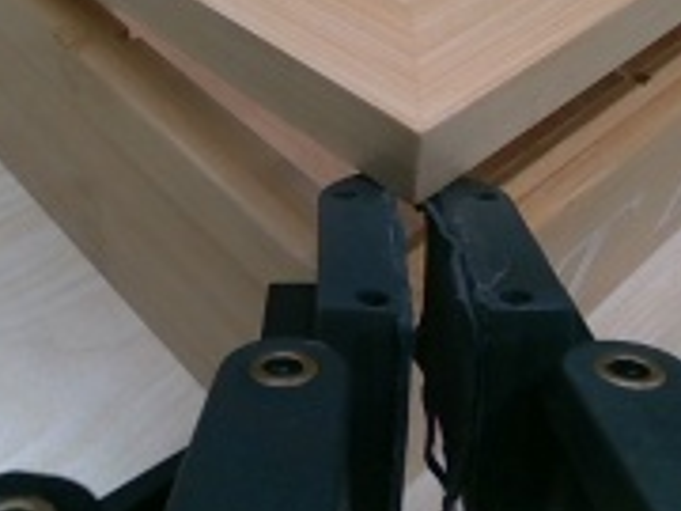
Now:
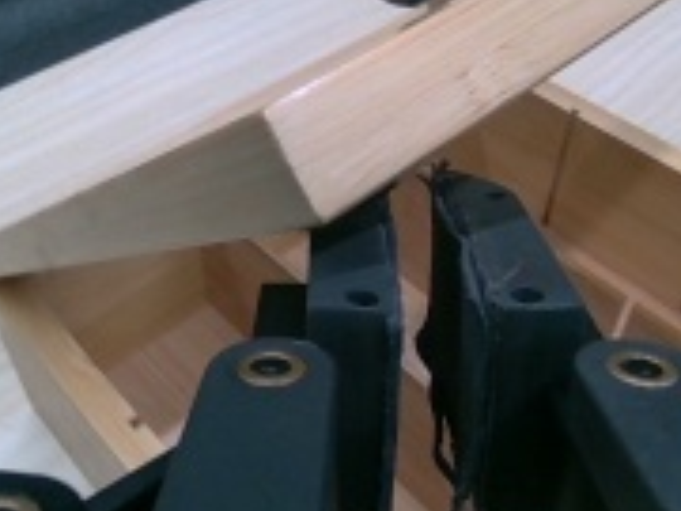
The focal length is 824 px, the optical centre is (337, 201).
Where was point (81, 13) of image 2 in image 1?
out of view
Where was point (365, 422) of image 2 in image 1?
on the gripper
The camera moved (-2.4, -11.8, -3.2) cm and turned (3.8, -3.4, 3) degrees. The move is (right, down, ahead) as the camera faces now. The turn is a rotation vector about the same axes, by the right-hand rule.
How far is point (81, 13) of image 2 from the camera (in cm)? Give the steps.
Match in image 1: out of view, so can't triangulate
Depth by eye ~ 174.6 cm
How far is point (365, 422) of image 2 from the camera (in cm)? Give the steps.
Match in image 1: it moves with the camera, so can't triangulate
Depth by eye ~ 8.0 cm
